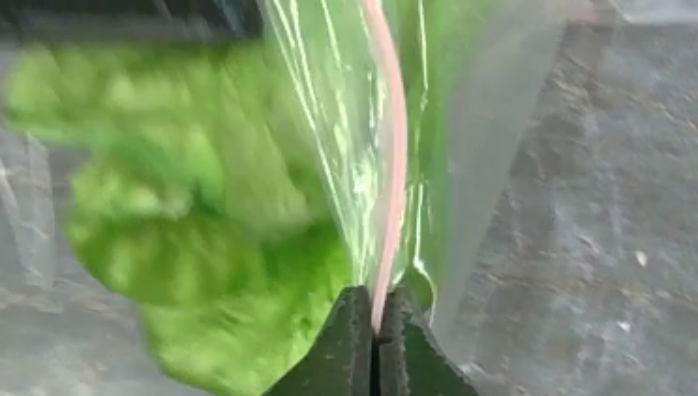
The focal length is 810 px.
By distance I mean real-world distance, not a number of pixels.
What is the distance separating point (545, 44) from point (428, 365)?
210 mm

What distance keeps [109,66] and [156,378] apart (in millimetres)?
143

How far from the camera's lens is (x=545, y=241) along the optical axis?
272 millimetres

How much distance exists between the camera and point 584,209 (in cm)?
27.5

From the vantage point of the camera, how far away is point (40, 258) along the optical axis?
10.24 inches

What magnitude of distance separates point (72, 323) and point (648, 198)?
0.20 metres

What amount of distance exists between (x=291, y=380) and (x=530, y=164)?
19.5cm

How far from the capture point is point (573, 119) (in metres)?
0.28

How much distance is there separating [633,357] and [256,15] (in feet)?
0.60

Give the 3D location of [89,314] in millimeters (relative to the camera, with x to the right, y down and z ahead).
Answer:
(-81, 37, 257)

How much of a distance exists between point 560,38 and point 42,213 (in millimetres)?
187

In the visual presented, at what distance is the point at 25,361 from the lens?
0.828 ft

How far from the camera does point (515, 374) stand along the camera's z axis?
260mm

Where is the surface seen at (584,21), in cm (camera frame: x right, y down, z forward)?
(8.6, -6.4, 29.3)

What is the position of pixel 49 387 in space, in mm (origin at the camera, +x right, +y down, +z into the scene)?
(-91, 58, 251)

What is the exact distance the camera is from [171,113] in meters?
0.14

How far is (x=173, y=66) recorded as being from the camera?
0.14 meters

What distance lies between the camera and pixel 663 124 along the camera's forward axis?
28.5 centimetres
